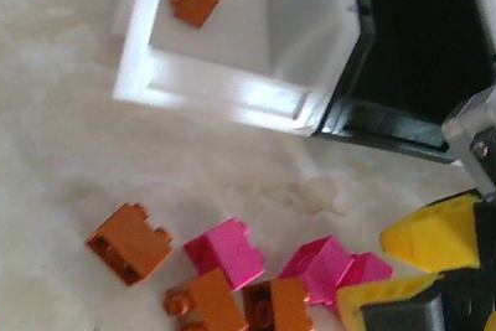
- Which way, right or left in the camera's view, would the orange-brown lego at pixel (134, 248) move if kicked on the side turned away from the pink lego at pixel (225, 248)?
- Right
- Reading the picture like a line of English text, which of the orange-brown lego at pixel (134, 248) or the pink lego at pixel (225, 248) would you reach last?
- The pink lego
